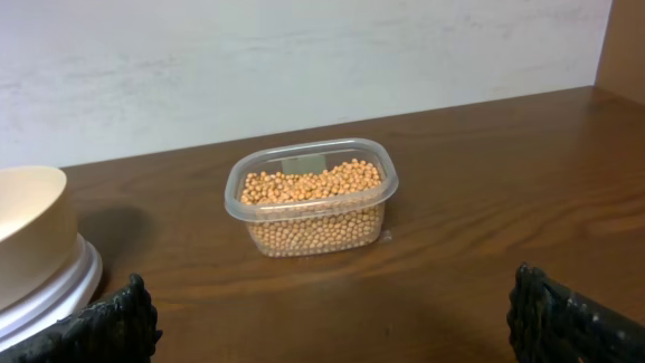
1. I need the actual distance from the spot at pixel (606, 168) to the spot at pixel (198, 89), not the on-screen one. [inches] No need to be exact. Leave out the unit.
22
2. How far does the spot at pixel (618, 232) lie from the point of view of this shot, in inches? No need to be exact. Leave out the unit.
13
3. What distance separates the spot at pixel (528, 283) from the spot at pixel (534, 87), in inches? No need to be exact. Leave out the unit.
26
